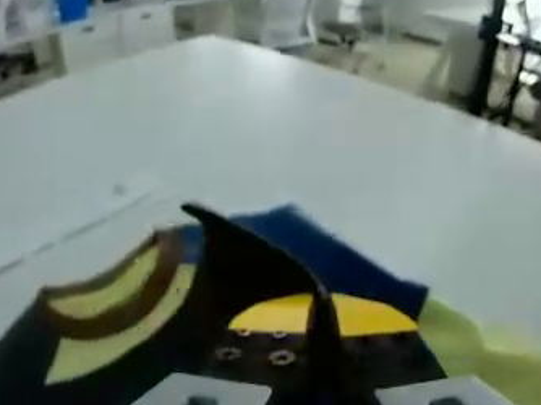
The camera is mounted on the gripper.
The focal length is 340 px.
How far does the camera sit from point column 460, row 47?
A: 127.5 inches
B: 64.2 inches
B: 64.2 inches
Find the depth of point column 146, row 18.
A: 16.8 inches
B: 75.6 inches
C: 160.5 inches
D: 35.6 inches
B: 75.6 inches
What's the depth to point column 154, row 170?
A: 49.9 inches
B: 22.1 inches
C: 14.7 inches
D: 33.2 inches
C: 14.7 inches
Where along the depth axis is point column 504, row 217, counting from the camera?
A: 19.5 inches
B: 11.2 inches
B: 11.2 inches
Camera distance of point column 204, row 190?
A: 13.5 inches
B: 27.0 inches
A: 13.5 inches
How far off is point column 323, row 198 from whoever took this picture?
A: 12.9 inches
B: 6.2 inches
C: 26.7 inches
A: 12.9 inches
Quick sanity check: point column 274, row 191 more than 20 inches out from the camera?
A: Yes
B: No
B: No
